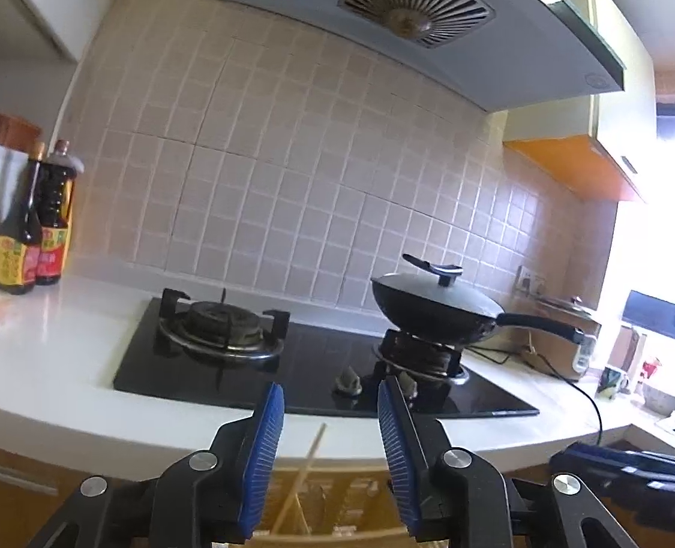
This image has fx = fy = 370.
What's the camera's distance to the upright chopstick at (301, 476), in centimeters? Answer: about 24.9 cm
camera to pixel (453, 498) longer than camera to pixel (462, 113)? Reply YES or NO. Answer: NO
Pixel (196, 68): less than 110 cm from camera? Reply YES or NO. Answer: YES
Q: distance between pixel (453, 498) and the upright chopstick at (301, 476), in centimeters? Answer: about 21.3 cm
